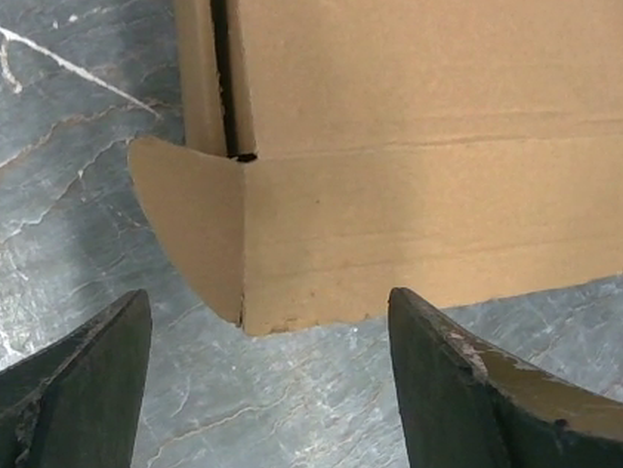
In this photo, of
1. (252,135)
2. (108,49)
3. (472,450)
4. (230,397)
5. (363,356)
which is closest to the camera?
(472,450)

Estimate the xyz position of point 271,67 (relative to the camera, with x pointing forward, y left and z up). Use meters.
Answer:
(0.160, 0.011, 0.046)

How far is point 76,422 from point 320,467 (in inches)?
7.56

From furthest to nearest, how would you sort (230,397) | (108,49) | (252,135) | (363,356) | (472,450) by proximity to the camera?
1. (363,356)
2. (230,397)
3. (108,49)
4. (252,135)
5. (472,450)

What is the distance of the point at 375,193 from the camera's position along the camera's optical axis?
0.176 meters

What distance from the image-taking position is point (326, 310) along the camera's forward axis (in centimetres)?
18.8

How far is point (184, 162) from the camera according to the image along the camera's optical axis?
17.3 centimetres

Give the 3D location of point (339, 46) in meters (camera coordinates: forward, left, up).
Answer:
(0.167, -0.008, 0.054)

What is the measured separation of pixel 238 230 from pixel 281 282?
0.023 meters

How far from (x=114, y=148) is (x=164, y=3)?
6.3 centimetres

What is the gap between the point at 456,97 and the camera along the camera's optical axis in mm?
179

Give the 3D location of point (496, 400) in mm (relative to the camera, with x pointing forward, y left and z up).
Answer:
(82, -25, -23)

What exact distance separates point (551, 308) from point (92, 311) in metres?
0.224

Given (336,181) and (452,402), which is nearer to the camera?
(452,402)

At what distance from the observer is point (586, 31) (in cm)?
19.8

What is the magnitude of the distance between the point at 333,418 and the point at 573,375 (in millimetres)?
135

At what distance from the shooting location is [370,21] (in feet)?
0.563

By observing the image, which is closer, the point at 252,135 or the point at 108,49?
the point at 252,135

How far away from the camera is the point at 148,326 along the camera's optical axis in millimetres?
145

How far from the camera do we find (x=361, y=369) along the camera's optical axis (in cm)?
26.8

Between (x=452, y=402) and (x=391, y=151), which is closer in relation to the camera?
(x=452, y=402)

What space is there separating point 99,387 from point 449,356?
63 mm

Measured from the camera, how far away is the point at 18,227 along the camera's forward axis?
0.703ft
